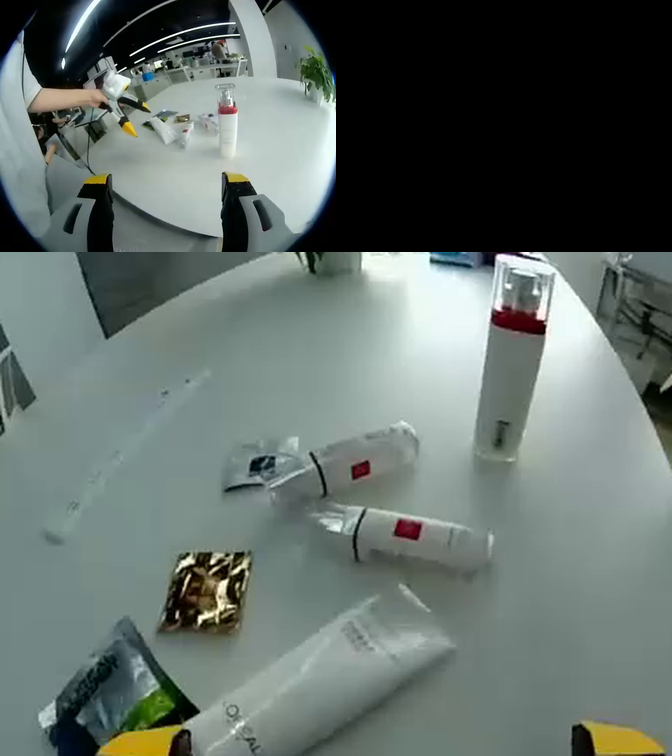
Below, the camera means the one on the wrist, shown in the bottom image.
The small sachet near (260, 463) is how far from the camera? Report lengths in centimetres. It's roughly 31.9 cm from the lens.
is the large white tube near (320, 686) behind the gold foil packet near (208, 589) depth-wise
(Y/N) N
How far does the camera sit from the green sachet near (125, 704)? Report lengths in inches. 7.4 in.
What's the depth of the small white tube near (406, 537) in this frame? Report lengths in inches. I'd estimate 8.4 in.
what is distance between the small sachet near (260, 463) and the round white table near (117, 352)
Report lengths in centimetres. Somewhere around 66.4 cm.
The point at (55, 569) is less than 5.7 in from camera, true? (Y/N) N
